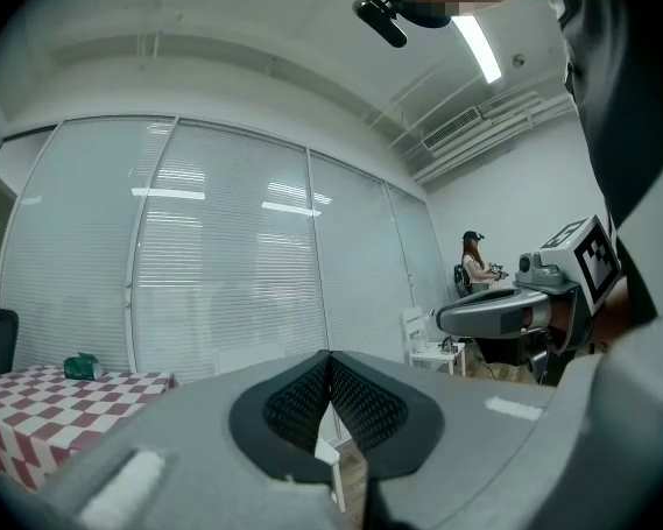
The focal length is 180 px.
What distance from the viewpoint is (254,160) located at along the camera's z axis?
1.125 m

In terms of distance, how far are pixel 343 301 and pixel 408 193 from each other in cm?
203.2

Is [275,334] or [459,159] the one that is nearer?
[275,334]

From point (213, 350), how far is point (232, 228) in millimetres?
678

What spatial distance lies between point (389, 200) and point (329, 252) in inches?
48.31

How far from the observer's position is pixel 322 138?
164.0cm

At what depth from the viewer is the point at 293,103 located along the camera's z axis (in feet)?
5.130

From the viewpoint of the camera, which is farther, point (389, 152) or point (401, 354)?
point (389, 152)

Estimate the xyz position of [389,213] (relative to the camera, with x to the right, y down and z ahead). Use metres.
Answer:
(0.666, -0.585, 1.904)

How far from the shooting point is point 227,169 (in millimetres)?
990

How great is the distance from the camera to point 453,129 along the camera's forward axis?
1820 millimetres

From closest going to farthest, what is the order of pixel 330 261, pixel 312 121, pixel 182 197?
pixel 182 197, pixel 330 261, pixel 312 121

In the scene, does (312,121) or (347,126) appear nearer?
(312,121)

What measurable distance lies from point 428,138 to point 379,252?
2.069 metres

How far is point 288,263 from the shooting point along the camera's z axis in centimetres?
107.9

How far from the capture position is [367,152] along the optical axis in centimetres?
207.5

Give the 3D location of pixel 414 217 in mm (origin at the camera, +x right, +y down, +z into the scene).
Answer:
(1148, -661, 2260)

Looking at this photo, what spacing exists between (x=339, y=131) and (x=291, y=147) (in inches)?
36.36

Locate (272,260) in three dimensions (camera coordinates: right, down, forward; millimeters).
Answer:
(-361, -29, 1027)

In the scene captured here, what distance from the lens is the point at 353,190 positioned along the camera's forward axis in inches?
65.12

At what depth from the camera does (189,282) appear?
740 mm

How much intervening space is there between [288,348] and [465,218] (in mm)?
2958

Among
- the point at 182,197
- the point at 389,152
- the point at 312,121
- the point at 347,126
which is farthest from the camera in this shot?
the point at 389,152
